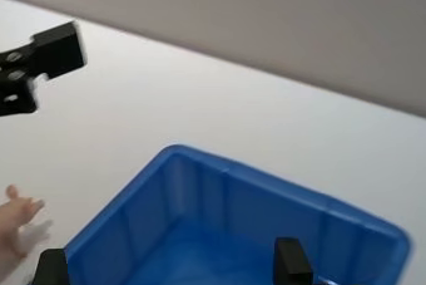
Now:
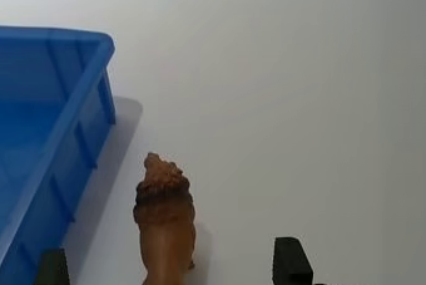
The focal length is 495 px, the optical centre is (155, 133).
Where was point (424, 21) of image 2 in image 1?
out of view
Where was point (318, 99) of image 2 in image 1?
out of view
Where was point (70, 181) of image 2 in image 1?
out of view
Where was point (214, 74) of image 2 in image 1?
out of view
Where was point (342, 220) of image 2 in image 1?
out of view
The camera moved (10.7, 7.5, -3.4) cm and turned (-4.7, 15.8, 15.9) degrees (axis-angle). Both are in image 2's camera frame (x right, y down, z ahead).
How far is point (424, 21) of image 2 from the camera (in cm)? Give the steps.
In image 1: out of view, so can't triangulate
Estimated depth ≈ 44.5 cm
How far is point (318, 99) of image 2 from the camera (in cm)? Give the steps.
In image 1: out of view, so can't triangulate
Estimated depth ≈ 39.4 cm
